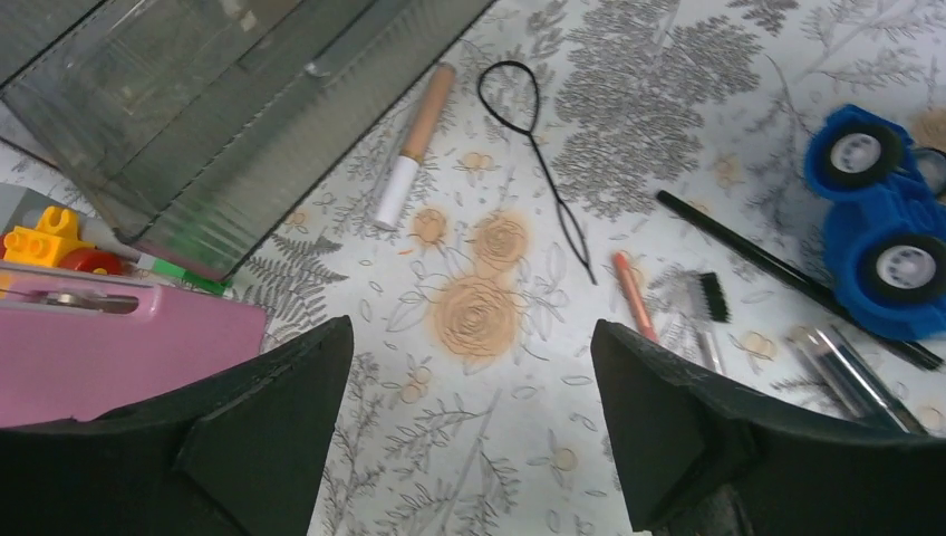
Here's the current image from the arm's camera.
If you cut the picture in two and binned the half with the black pencil near <915, 354>, which half, right or left, did you bin?
Answer:
Right
Drawing a vertical divider line midway between the peach pencil near <408, 162> and the black pencil near <915, 354>, which side of it is the peach pencil near <408, 162> on, left or right?
Answer:
Left
Were the peach pencil near <408, 162> swapped with the blue toy car near <875, 173>, would the peach pencil near <408, 162> move toward the left side of the frame?
Answer:
No
Does a band rising from the image's bottom edge touch the blue toy car near <875, 173> before it touches the black pencil near <915, 354>?
Answer:
No
Turning the photo upside down by spinning it 180 degrees, on which side would the blue toy car near <875, 173> appear, right or left?
Answer:
Left
